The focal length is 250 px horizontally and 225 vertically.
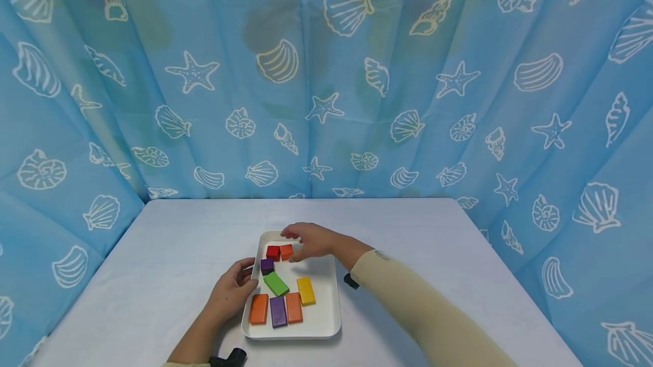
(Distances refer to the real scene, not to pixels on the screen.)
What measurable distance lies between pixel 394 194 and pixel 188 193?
652mm

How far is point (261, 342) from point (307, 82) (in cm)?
59.9

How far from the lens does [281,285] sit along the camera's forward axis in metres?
0.565

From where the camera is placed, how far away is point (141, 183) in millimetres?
755

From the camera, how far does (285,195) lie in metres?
0.831

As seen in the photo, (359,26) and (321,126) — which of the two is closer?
(359,26)

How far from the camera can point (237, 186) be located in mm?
779

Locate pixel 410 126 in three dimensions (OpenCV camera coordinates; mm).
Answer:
(240, -171, 678)

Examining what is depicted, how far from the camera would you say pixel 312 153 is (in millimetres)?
728

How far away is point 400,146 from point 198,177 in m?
0.593

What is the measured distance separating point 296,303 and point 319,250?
0.138m

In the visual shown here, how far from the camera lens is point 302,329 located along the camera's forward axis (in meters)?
0.500

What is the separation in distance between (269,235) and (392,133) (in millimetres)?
438

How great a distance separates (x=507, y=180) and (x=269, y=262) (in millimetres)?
715

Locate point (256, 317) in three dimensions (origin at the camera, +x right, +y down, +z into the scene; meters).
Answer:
(-0.129, 0.296, 0.508)

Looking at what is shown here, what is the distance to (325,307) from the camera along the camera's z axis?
53.9cm

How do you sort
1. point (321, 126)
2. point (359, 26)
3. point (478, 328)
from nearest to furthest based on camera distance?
point (478, 328)
point (359, 26)
point (321, 126)

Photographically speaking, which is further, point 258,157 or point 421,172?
point 421,172

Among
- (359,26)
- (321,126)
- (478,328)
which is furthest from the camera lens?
(321,126)

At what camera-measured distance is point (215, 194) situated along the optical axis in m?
0.792

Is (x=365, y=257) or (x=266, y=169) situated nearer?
(x=365, y=257)

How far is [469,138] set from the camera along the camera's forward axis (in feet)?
2.409

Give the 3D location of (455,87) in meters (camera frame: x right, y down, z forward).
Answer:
(0.329, -0.263, 0.620)
